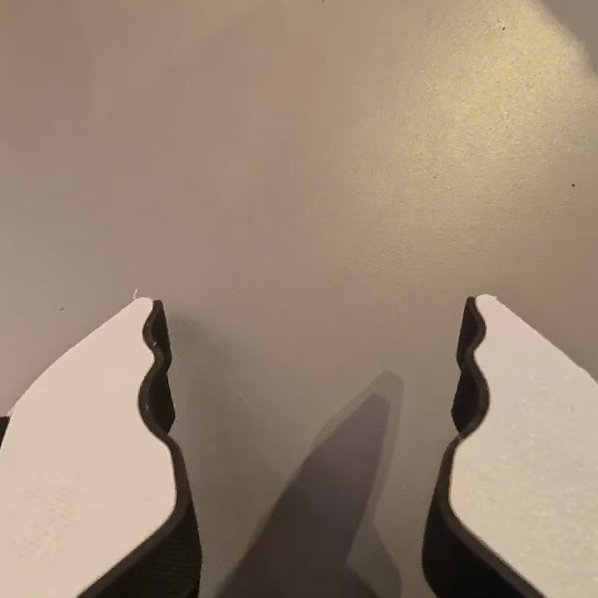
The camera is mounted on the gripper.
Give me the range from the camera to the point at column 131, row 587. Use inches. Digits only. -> 2.5
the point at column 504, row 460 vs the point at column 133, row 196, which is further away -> point at column 133, row 196
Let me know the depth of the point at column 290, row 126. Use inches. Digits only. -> 6.8
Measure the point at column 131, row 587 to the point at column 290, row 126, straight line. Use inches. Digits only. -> 5.6
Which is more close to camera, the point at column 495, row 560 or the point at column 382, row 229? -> point at column 495, row 560
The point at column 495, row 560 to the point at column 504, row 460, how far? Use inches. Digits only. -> 0.7
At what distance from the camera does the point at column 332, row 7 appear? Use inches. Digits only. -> 7.3
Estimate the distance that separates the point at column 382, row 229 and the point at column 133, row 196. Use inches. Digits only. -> 3.0
